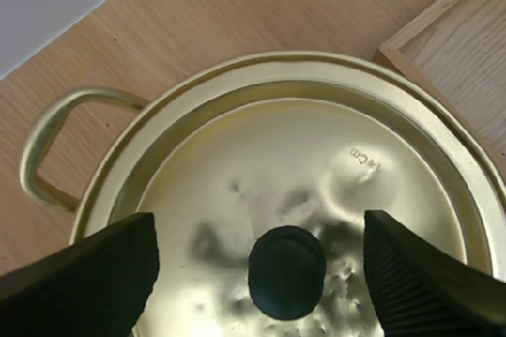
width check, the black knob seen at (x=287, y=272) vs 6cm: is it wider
No.
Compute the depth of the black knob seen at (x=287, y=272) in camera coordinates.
109mm.
